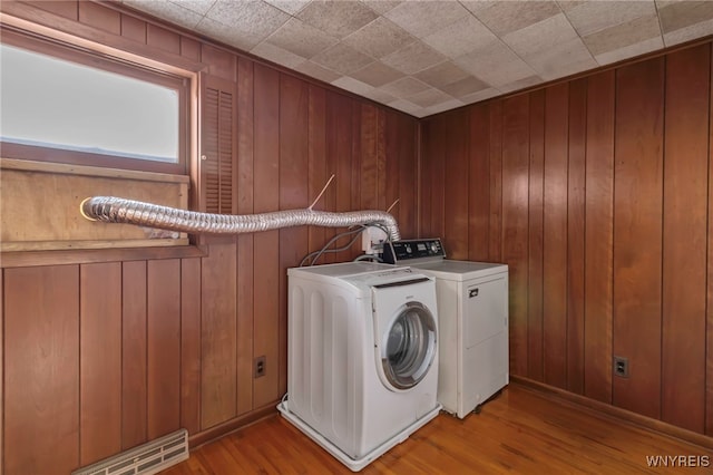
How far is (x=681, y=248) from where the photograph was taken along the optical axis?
1980 millimetres

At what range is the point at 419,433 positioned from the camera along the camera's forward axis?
203 centimetres

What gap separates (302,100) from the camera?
2352 millimetres

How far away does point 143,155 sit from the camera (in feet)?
5.84

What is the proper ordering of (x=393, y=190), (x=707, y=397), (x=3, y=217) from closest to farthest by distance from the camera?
(x=3, y=217)
(x=707, y=397)
(x=393, y=190)

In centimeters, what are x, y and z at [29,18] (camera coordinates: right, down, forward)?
(-132, -88, 139)

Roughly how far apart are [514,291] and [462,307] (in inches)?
29.7

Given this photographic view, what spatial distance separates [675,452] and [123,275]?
3.02m

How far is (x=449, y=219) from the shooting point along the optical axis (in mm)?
3078

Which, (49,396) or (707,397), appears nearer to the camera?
(49,396)

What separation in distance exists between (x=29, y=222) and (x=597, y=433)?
10.2 feet

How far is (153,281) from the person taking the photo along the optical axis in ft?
5.76

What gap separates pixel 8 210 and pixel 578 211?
3.09 meters

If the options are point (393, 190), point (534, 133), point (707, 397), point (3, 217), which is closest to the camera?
point (3, 217)

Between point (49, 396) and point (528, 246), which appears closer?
point (49, 396)

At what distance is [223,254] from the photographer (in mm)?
1993

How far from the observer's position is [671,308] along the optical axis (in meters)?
2.01

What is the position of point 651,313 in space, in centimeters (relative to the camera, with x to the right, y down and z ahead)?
(178, 46, 208)

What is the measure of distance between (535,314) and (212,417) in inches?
90.2

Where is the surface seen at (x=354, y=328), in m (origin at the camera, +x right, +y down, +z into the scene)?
(-0.01, 0.46, 1.74)

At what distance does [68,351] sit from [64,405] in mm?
236

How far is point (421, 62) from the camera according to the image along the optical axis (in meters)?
2.18
